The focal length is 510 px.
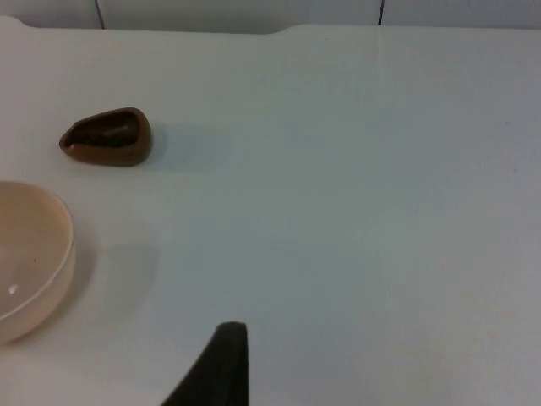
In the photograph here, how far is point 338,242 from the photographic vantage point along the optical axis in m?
0.47

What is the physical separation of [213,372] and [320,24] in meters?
0.70

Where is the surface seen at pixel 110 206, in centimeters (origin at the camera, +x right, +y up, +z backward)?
(-15.8, 1.1, -51.3)

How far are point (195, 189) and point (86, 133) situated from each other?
0.446ft

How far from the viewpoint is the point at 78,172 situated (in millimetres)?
546

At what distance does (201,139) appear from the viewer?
575 mm

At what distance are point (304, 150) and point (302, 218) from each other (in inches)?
3.81

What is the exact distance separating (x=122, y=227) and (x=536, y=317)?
37.1 cm

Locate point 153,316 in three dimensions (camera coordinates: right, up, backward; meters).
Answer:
(-0.097, -0.083, -0.431)

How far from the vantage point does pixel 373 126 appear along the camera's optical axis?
0.58 meters

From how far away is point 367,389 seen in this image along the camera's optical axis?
0.39m

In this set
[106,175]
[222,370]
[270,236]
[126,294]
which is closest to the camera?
[222,370]

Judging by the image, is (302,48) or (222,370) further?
(302,48)

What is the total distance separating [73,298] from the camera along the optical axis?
1.459 ft

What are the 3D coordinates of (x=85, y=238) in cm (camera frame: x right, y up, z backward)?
(-17.3, -1.9, -48.8)

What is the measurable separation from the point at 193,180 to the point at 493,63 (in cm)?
41.0

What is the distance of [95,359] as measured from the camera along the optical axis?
40.8 cm

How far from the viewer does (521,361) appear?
39.6 cm

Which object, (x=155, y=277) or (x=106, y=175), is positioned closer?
(x=155, y=277)

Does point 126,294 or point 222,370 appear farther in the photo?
point 126,294

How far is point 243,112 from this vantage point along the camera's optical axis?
604mm

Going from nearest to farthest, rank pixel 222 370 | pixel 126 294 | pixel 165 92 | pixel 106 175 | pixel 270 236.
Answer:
pixel 222 370, pixel 126 294, pixel 270 236, pixel 106 175, pixel 165 92

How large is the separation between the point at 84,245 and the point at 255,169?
0.18 meters
